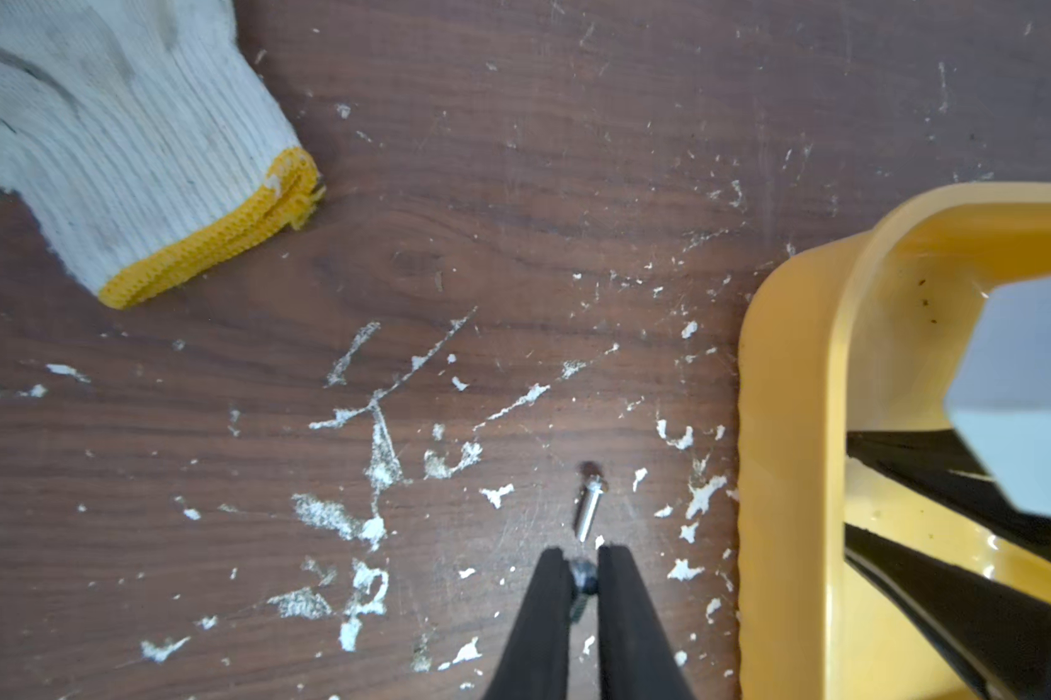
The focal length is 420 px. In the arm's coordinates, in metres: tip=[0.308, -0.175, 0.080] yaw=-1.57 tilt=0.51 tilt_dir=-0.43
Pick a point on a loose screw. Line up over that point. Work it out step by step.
Loose screw: at (587, 505)
Where the gripper would land: (535, 467)
Error right in the image ≈ 0.020 m
Error up in the image ≈ -0.015 m
Image right, in the arm's axes = (cos(yaw), sin(yaw)) = (cos(-1.57), sin(-1.57)) = (0.001, -1.000)
Image up, in the arm's axes = (-sin(yaw), cos(yaw)) = (1.000, 0.001)
Move = error right × image right + error up × image up = 0.020 × (0.001, -1.000) + (-0.015) × (1.000, 0.001) = (-0.015, -0.020) m
New position = tip + move = (0.308, -0.175) + (-0.015, -0.020) = (0.293, -0.195) m
Length of the move = √((-0.015)² + (-0.020)²) = 0.025 m
Lined up before moving (within 0.02 m)? 0.025 ≥ 0.02, so no
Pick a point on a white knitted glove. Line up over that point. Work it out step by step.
White knitted glove: at (116, 119)
Where the gripper would land: (535, 467)
Error right in the image ≈ -0.125 m
Error up in the image ≈ 0.108 m
Image right, in the arm's axes = (cos(yaw), sin(yaw)) = (cos(-1.57), sin(-1.57)) = (0.001, -1.000)
Image up, in the arm's axes = (-sin(yaw), cos(yaw)) = (1.000, 0.001)
Move = error right × image right + error up × image up = -0.125 × (0.001, -1.000) + 0.108 × (1.000, 0.001) = (0.108, 0.125) m
New position = tip + move = (0.308, -0.175) + (0.108, 0.125) = (0.416, -0.050) m
Length of the move = √(0.108² + 0.125²) = 0.165 m
Lined up before moving (within 0.02 m)? 0.165 ≥ 0.02, so no
